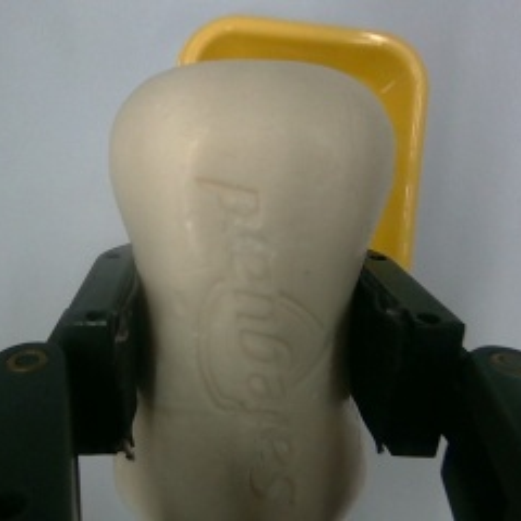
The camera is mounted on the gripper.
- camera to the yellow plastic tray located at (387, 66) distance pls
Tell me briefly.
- About 6.9 in.
